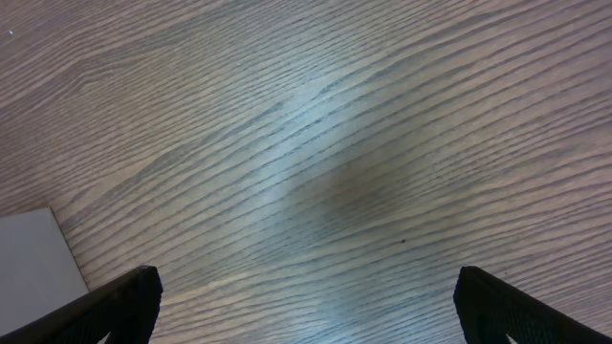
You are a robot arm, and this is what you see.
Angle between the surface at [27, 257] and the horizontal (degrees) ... 87
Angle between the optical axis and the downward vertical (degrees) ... 8
